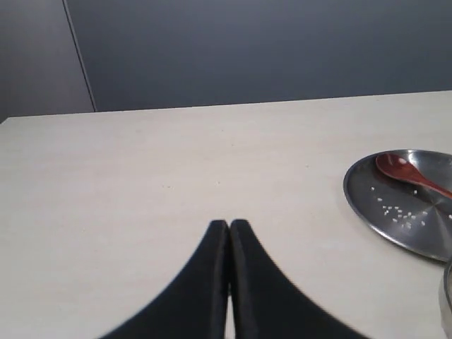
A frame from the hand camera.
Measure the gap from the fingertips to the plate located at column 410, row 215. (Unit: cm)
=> Something like 35.3 cm.
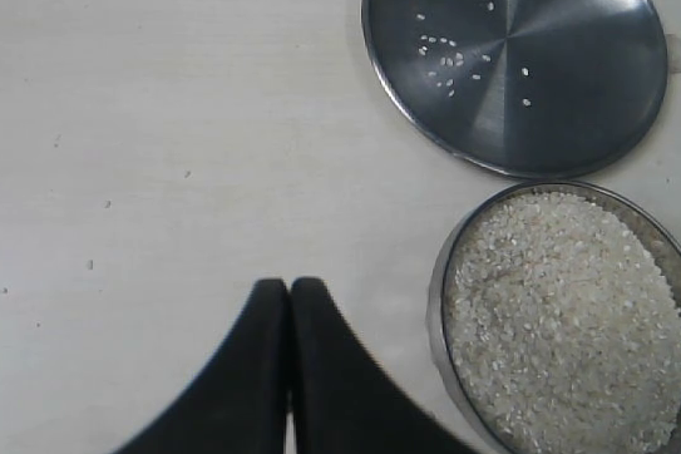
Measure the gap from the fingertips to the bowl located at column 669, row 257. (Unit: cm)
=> Something like 28.0 cm.
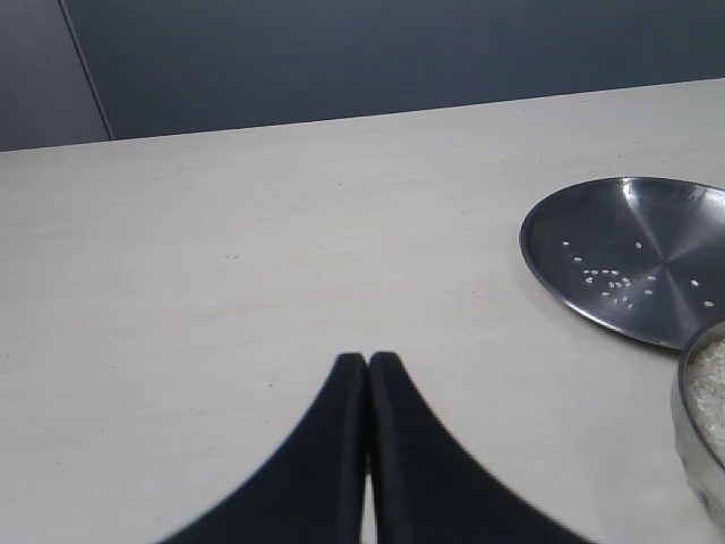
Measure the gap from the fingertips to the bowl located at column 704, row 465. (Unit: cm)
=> Something like 18.2 cm.
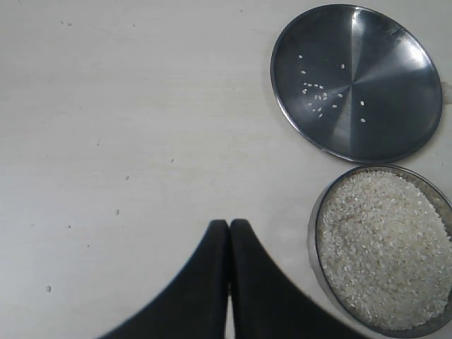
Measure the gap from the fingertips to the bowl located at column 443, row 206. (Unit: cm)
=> Something like 28.0 cm.
